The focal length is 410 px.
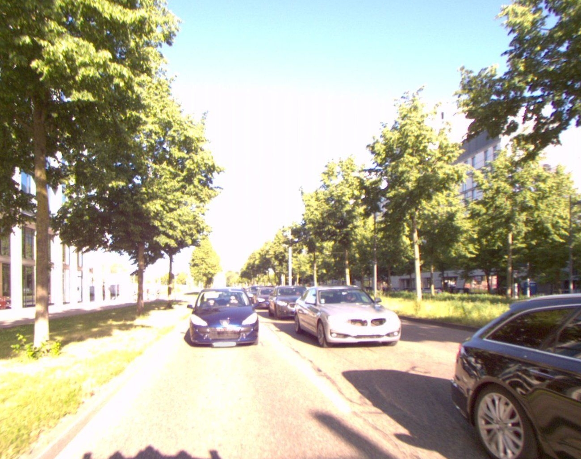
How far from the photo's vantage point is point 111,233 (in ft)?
58.3

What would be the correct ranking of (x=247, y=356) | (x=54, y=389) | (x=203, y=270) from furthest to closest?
(x=203, y=270)
(x=247, y=356)
(x=54, y=389)

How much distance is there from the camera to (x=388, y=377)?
747cm

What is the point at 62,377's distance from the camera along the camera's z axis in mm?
6166

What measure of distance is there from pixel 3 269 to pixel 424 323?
28375 millimetres

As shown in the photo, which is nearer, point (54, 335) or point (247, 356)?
point (247, 356)

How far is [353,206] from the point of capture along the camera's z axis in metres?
27.6

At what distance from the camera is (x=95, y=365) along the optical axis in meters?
6.98

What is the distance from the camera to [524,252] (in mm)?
41659

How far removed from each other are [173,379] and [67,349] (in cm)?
435

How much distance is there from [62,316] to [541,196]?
30.7 meters

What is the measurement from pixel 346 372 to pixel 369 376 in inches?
17.6

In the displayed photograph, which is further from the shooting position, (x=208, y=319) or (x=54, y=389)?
(x=208, y=319)

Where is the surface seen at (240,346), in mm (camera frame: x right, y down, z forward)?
(-1245, 2867, 9666)

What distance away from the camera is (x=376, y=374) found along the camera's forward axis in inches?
296

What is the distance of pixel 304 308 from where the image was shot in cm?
1104

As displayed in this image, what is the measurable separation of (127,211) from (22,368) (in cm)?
901

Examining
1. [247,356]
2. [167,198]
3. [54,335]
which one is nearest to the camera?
[247,356]

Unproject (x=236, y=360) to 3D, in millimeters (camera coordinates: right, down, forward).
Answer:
(-1208, 2908, 8677)

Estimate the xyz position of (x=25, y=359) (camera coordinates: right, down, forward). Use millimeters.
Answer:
(-5134, 2462, 6908)

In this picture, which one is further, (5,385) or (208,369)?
(208,369)

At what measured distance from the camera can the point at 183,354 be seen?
30.5 feet

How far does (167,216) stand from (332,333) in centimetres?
1114
